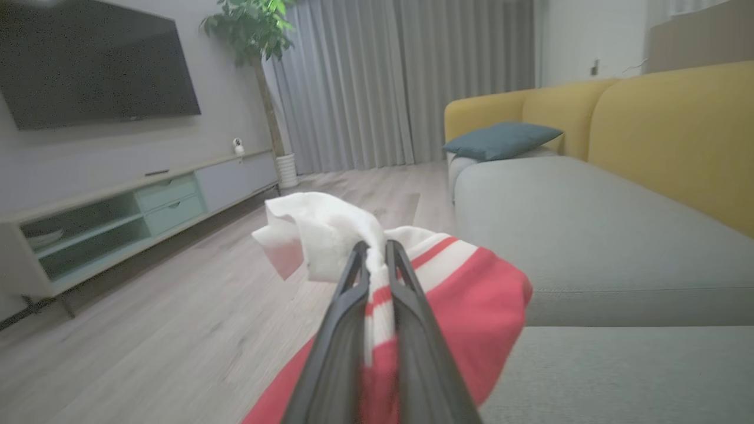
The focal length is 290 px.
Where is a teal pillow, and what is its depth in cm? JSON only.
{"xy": [503, 140], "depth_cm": 151.1}
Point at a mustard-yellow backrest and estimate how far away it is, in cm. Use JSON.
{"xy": [671, 137], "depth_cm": 80.3}
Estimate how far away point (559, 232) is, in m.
0.622
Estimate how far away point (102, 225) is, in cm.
147.6
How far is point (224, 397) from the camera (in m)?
0.779
